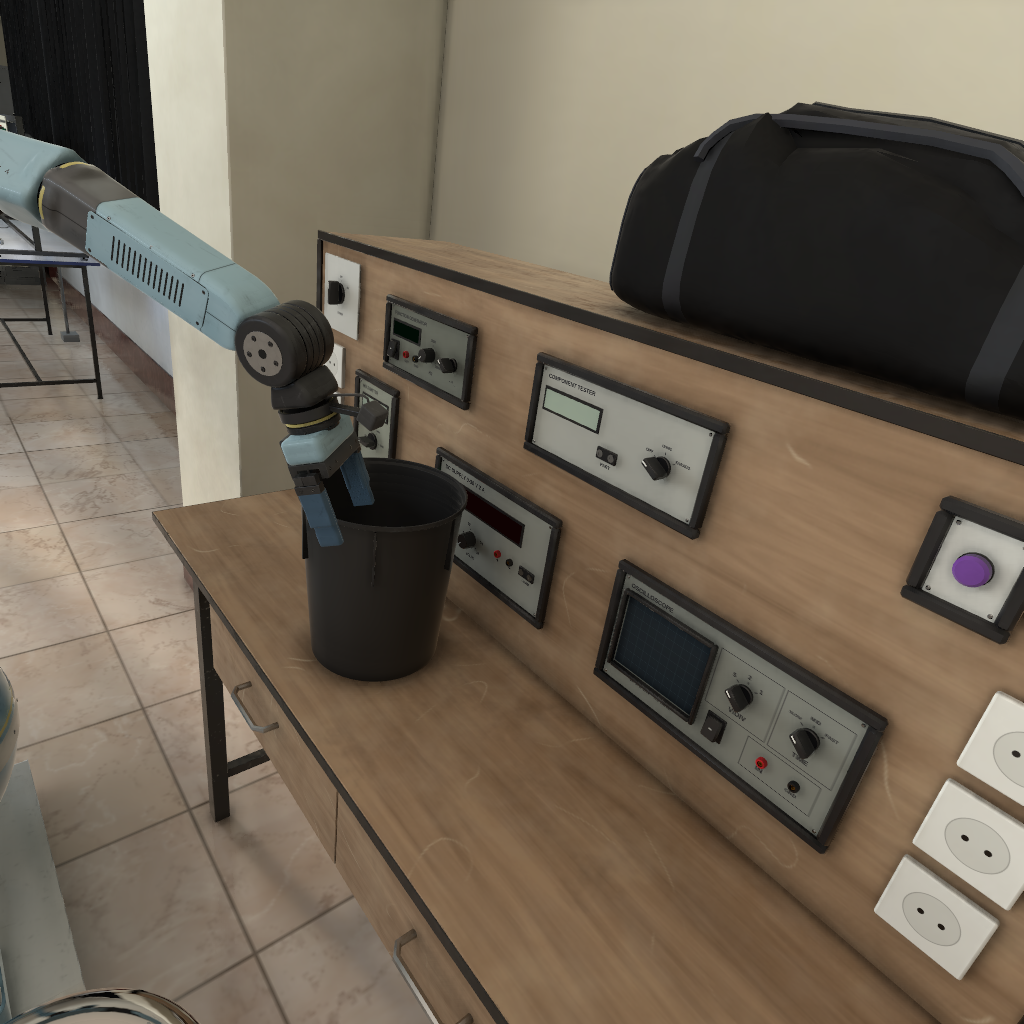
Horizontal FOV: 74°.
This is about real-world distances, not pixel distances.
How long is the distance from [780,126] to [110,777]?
1.924m

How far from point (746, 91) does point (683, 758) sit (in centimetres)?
108.4

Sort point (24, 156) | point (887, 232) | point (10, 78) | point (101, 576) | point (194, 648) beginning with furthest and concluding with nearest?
point (10, 78), point (101, 576), point (194, 648), point (24, 156), point (887, 232)

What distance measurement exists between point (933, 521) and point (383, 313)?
0.947 m

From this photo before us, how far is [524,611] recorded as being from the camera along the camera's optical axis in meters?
1.046

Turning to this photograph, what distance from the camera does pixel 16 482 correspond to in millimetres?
2964

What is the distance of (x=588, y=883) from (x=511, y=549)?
1.539 feet

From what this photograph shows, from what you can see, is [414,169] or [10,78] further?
[10,78]

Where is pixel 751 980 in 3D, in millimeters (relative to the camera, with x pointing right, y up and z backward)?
(241, -472, -682)

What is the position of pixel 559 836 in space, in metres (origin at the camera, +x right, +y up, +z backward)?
(0.056, -0.385, -0.804)

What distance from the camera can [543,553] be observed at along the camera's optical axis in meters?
0.991

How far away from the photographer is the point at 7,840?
1.352 m

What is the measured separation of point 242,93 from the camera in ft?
4.837

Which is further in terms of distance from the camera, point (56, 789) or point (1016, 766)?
point (56, 789)

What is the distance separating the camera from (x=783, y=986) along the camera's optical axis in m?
0.681

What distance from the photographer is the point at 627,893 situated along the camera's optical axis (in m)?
0.750

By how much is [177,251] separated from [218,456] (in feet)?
4.335

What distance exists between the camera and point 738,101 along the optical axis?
1.164 m

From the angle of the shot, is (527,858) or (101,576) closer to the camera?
(527,858)

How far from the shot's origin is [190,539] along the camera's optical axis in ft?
4.236

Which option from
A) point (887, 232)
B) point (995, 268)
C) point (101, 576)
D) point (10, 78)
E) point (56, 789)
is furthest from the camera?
point (10, 78)

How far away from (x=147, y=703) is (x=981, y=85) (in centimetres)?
223.9

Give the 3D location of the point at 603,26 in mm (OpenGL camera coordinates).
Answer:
(182, 964, -1345)
